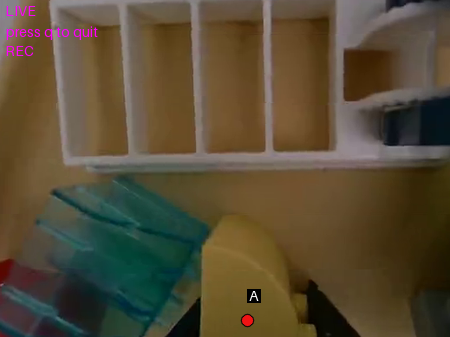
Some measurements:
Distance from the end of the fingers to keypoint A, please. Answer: 2.7 centimetres.
